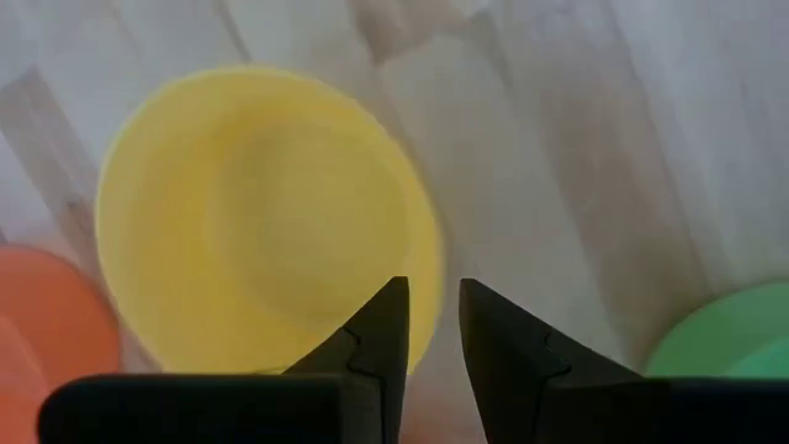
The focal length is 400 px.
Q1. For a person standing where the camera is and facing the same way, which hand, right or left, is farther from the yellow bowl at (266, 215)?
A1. right

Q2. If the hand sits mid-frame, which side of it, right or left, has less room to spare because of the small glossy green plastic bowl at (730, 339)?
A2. right

